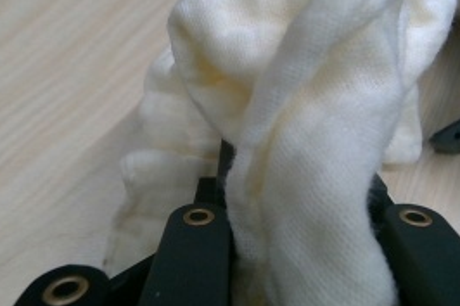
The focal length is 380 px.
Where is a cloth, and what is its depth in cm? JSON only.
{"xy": [305, 37], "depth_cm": 7.0}
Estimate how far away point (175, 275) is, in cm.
6.0
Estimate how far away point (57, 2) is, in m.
0.206
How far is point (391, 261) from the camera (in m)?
0.069
